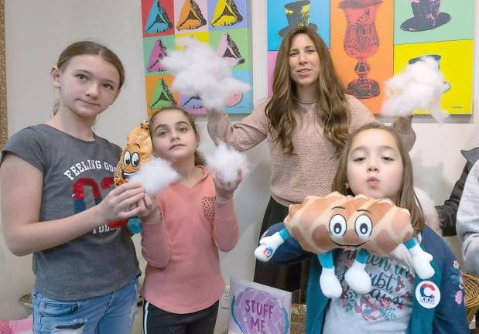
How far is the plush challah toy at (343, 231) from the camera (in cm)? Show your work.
Endpoints: (255, 258), (413, 229)
True size ≈ 31.9 cm
Size in the image = √((413 − 255)² + (258 − 229)²) = 161 px
Focal length ≈ 430 px
Distance = focal length × true size / size in the image = 430 × 31.9 / 161 = 85.2 cm
